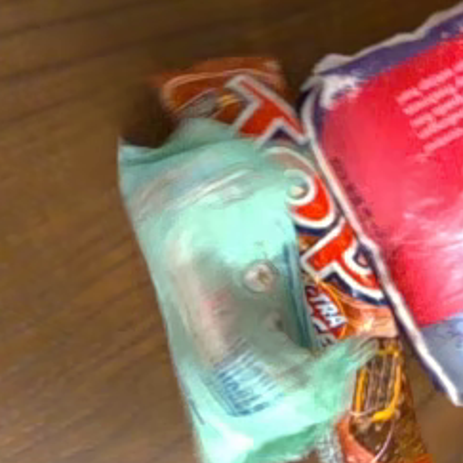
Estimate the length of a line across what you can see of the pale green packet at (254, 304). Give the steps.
Physical size ~ 10.9 cm
Opposite edges: (203, 120), (298, 457)
Size in pixels = sqrt((298 - 203)**2 + (457 - 120)**2) = 350 px
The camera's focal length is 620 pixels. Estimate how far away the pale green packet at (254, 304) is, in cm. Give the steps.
Distance from the camera = focal length * physical size / size in pixels = 620 * 10.9 / 350 = 19.3 cm
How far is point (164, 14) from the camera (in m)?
0.235
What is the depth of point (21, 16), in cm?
23.0
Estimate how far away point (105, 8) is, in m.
0.233
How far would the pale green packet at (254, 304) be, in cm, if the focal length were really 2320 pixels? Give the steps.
Distance from the camera = focal length * physical size / size in pixels = 2320 * 10.9 / 350 = 72.3 cm
